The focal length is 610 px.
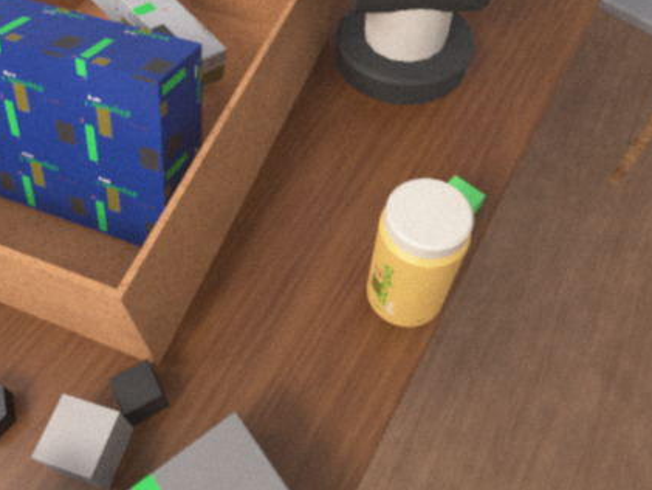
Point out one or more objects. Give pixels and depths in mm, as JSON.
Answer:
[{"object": "jar", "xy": [418, 250], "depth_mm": 393}, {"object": "block", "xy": [138, 393], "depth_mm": 429}]

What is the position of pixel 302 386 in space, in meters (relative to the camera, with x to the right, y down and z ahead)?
(-0.018, 0.106, 0.468)

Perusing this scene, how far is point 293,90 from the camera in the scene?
0.596 meters

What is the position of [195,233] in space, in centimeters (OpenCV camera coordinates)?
(-9.9, -0.9, 45.7)

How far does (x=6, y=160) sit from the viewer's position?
483 millimetres

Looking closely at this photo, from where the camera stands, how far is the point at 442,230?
395 mm

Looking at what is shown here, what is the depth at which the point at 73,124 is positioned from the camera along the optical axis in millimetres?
432

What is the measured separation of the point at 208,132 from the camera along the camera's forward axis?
586 mm

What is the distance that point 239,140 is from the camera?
1.593ft

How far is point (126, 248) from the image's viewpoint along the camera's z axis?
51.7 cm

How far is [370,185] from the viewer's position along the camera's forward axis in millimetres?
564
